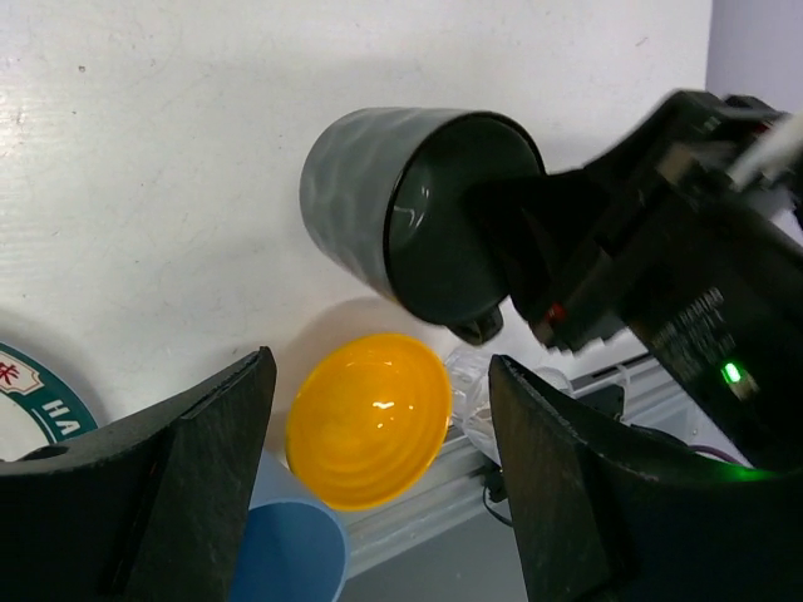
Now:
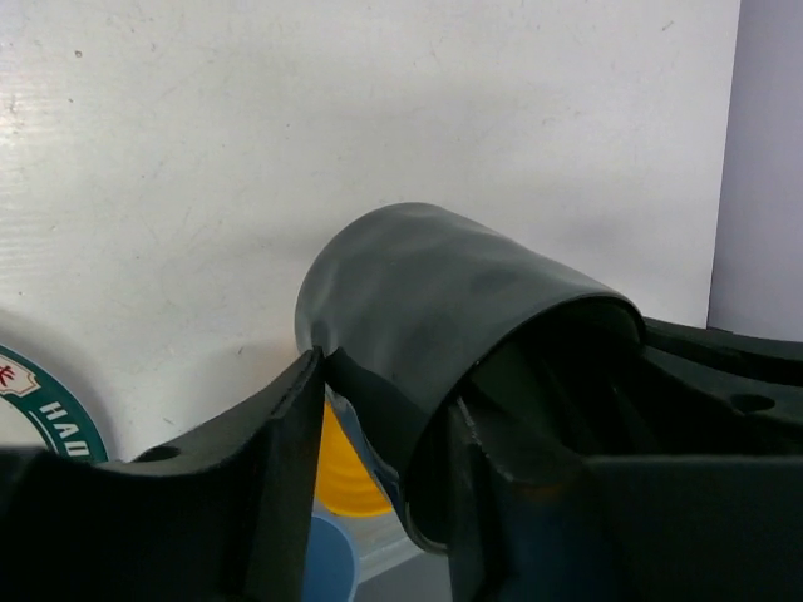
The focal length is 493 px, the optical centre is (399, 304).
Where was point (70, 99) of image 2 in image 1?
[74, 111]
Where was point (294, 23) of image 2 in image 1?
[286, 39]
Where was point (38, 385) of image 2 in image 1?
[41, 383]
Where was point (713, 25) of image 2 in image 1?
[685, 41]
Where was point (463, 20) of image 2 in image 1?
[447, 36]
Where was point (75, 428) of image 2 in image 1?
[77, 425]
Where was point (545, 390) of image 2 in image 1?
moved
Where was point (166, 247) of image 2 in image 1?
[164, 252]
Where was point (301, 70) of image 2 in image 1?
[293, 84]
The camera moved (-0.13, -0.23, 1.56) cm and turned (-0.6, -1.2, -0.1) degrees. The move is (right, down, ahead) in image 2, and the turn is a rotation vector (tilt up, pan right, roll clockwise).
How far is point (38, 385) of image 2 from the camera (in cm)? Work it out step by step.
In image 1: (41, 383)
Lens distortion: small
Without the rotation = (41, 383) rotated by (0.6, 1.2, 0.1) degrees = (57, 376)
Parallax in x = 57 − 38 = 19 px
Pixels from centre = 57 − 399 = -342 px
Depth = (focal length × move right − pixels from centre × move ahead) / parallax = (493 × (-0.13) − (-342) × 1.56) / 19 = (-64.09 − (-533.52)) / 19 = 469.43 / 19 = 24.7 cm
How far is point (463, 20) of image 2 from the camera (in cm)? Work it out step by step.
In image 1: (447, 36)
Lens distortion: small
Without the rotation = (447, 36) rotated by (0.6, 1.2, 0.1) degrees = (458, 29)
Parallax in y = 29 − 20 = 9 px, too small to triangulate
Depth by eye ≈ 34.7 cm
